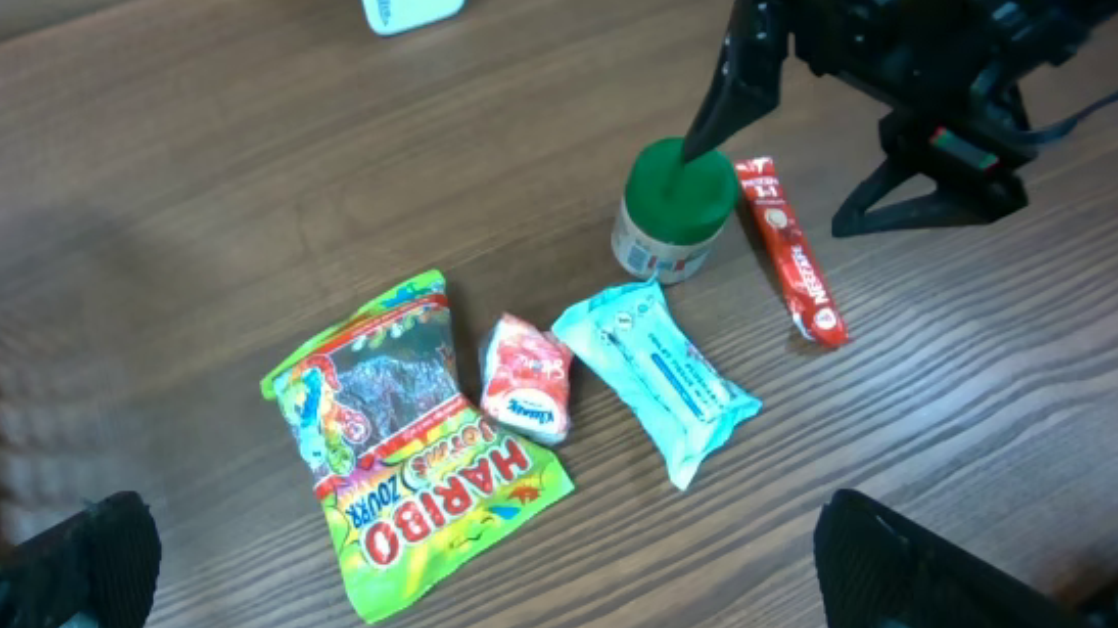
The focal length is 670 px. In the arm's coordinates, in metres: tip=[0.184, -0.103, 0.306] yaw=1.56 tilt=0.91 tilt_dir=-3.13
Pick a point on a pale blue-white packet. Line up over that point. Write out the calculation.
Pale blue-white packet: at (618, 330)
Going straight down, the gripper lands at: (502, 594)
Offset right in the image: about 0.071 m
Offset up in the image: about 0.149 m
Image right, in the arm's axes = (cos(yaw), sin(yaw)) = (cos(1.56), sin(1.56)) = (0.011, 1.000)
Image up, in the arm's axes = (-sin(yaw), cos(yaw)) = (-1.000, 0.011)
Move = offset right * image right + offset up * image up = 0.071 * (0.011, 1.000) + 0.149 * (-1.000, 0.011) = (-0.148, 0.073) m
Target = tip + move = (0.184, -0.103) + (-0.148, 0.073) = (0.036, -0.030) m
Distance to move = sqrt((-0.148)^2 + 0.073^2) = 0.165 m
Lined up before moving (within 0.02 m)? 0.165 >= 0.02, so no
